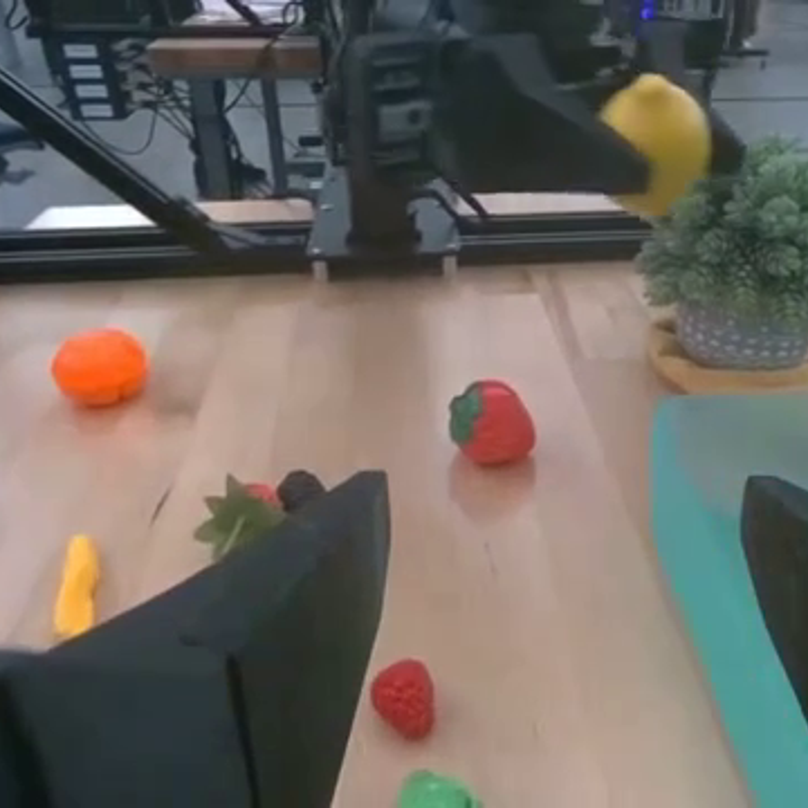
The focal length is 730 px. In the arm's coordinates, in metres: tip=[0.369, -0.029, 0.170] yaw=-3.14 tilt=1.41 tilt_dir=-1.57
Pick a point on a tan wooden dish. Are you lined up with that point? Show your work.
Tan wooden dish: at (696, 373)
Spot straight below the gripper: below the image
Error right in the image ≈ 0.118 m
Error up in the image ≈ 0.320 m
Image right, in the arm's axes = (cos(yaw), sin(yaw)) = (cos(-3.14), sin(-3.14)) = (-1.000, -0.002)
Image up, in the arm's axes = (-sin(yaw), cos(yaw)) = (0.002, -1.000)
Move = error right × image right + error up × image up = 0.118 × (-1.000, -0.002) + 0.320 × (0.002, -1.000) = (-0.117, -0.320) m
Goal = tip + move = (0.369, -0.029) + (-0.117, -0.320) = (0.252, -0.349) m
Distance to move = √((-0.117)² + (-0.320)²) = 0.341 m
Lined up (within 0.02 m)? 0.341 ≥ 0.02, so no
